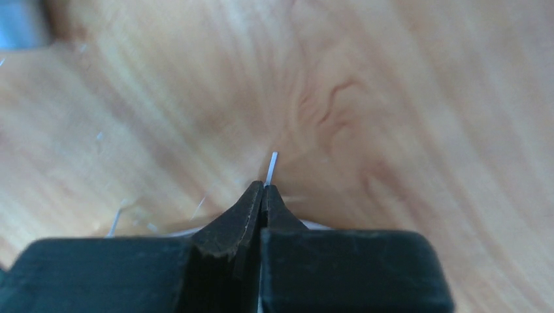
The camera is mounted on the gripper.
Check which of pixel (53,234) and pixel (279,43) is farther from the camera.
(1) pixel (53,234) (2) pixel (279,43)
(1)
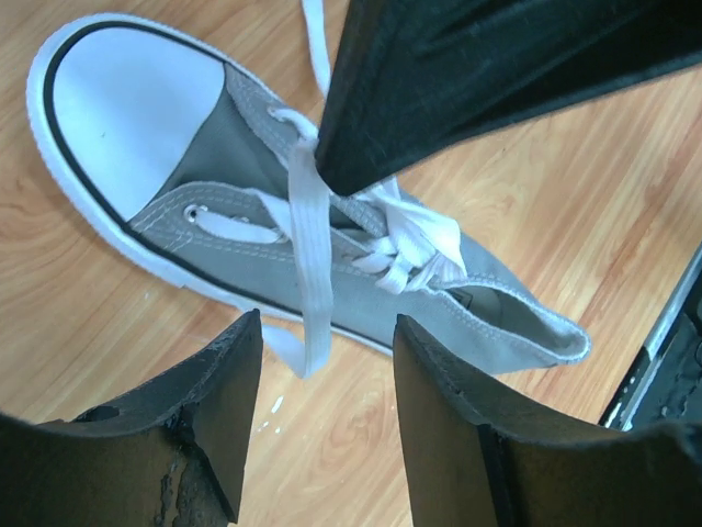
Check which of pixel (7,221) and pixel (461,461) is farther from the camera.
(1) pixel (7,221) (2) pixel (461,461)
(1)
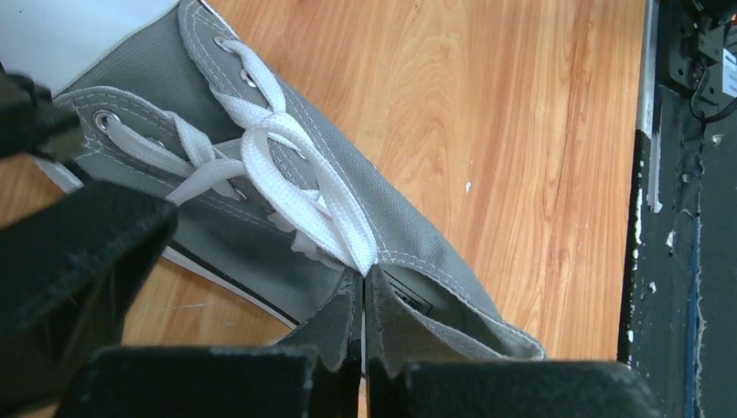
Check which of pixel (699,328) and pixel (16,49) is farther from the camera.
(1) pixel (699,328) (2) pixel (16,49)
(1)
